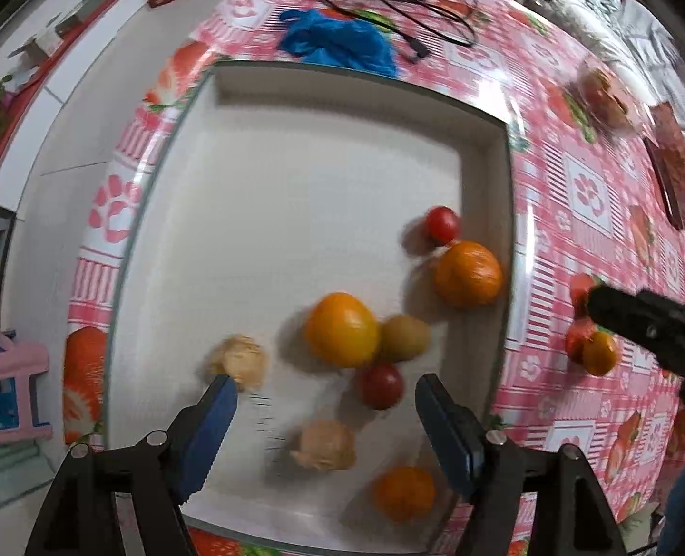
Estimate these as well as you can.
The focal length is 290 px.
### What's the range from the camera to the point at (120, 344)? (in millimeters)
Close to 127mm.

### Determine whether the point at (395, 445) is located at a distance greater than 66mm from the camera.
Yes.

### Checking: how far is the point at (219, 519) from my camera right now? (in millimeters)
Looks like 137mm.

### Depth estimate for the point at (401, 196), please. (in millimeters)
The point at (401, 196) sits about 189mm away.

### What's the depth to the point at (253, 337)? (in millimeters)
Estimated at 162mm.

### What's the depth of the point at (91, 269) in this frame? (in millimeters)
Roughly 132mm.

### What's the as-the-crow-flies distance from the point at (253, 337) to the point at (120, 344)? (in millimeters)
About 81mm.

